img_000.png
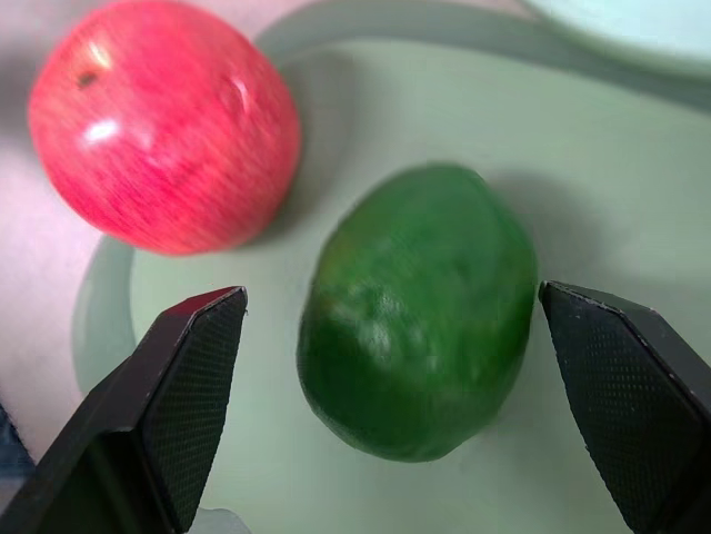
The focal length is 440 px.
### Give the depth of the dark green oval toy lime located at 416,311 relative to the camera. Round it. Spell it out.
Nine centimetres.

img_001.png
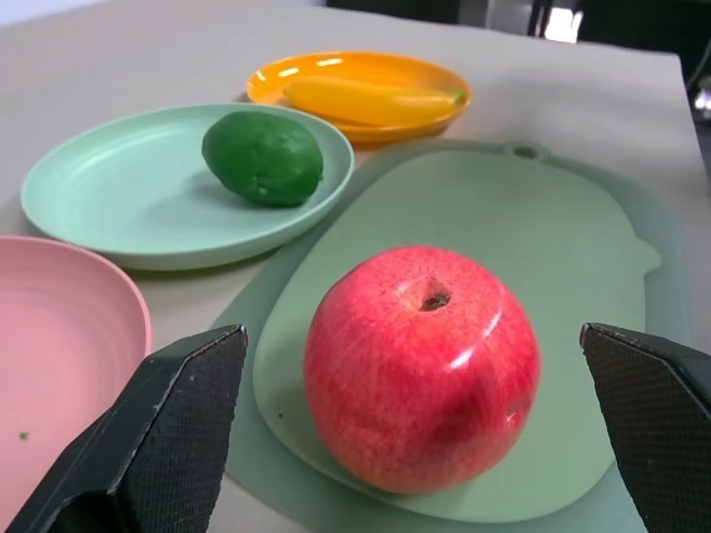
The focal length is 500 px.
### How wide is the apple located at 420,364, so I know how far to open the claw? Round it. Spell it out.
Seven centimetres.

